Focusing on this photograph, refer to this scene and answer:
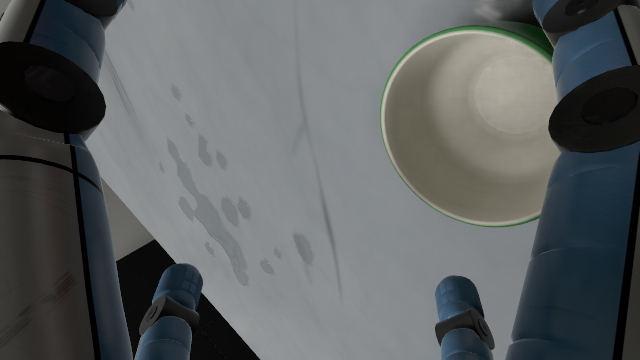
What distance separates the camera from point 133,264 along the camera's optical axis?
1768 mm

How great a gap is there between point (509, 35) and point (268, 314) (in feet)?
1.709

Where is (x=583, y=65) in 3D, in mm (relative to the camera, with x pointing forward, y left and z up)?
(69, -47, 20)

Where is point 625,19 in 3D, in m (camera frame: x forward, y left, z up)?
(0.070, -0.055, 0.029)

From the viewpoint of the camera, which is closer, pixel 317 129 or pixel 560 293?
pixel 560 293

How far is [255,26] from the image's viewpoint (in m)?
0.314

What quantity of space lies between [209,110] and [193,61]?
5.3cm

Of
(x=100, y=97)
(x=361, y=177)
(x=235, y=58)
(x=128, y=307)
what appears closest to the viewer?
(x=100, y=97)

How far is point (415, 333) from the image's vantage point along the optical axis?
0.352 m

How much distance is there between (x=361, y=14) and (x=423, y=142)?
9.5cm

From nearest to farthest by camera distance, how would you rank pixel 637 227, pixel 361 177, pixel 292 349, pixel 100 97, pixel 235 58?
1. pixel 637 227
2. pixel 100 97
3. pixel 361 177
4. pixel 235 58
5. pixel 292 349

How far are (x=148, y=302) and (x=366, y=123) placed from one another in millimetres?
1683

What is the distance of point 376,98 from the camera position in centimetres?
26.4

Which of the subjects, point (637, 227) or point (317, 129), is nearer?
point (637, 227)

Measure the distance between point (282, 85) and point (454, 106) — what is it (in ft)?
0.518

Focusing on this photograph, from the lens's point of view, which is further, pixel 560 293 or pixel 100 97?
pixel 100 97

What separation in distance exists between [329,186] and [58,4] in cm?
27.7

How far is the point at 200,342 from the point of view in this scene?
1601 millimetres

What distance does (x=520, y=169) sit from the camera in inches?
7.66

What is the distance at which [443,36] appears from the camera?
0.495ft

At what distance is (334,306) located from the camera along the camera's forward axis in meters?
0.429

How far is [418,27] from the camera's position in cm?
22.2

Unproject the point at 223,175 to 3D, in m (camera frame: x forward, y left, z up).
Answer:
(0.470, 0.116, 0.005)
